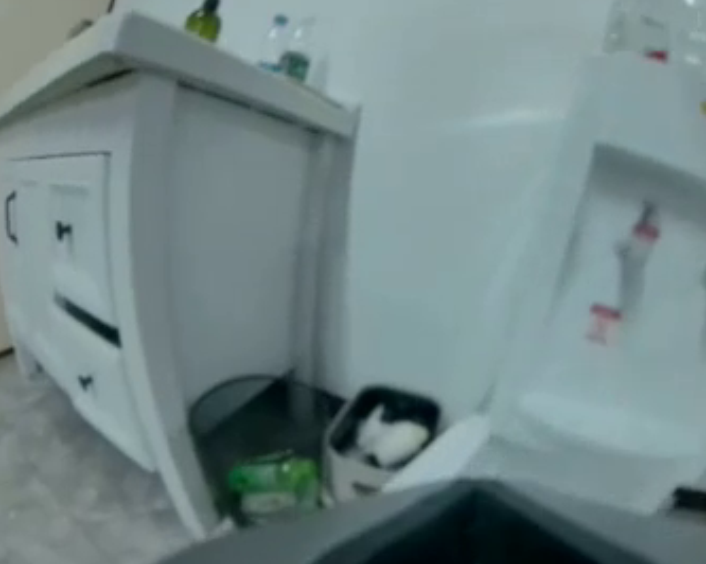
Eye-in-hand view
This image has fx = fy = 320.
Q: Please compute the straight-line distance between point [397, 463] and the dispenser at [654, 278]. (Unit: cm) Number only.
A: 51.1
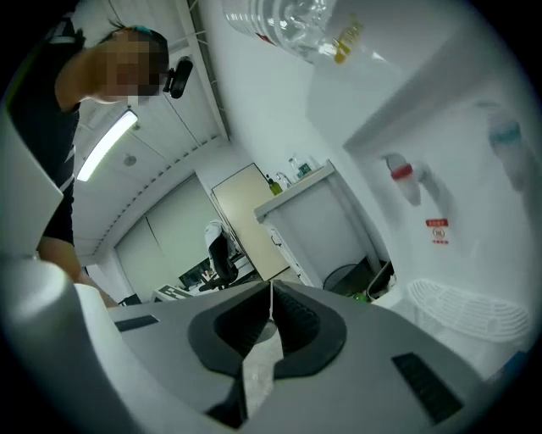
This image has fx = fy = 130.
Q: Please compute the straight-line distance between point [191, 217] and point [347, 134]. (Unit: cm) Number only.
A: 280.7
